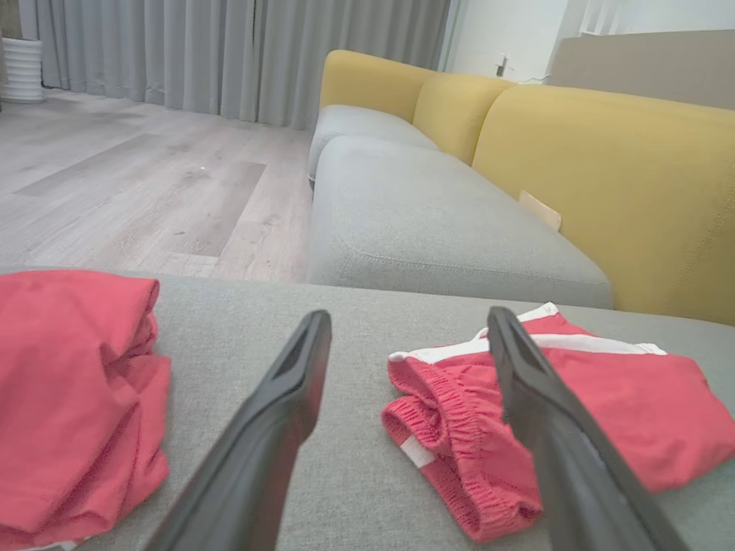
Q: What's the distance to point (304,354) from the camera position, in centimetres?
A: 9
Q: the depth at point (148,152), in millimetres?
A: 2140
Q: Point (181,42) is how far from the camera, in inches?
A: 128
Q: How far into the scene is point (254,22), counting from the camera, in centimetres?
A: 326
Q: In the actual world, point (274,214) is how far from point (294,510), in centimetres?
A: 155
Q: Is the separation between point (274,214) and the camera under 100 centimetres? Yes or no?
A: no
